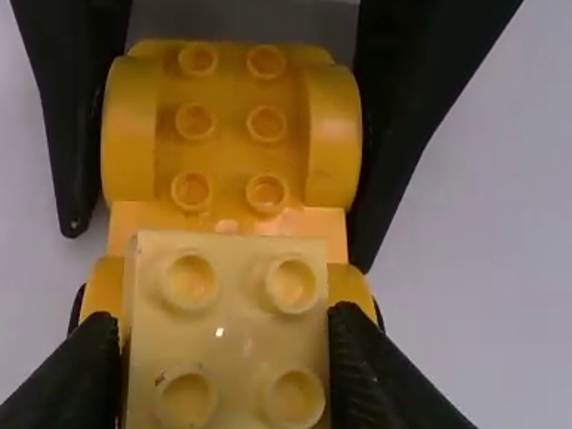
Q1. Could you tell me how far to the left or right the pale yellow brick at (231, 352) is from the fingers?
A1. right by 1 mm

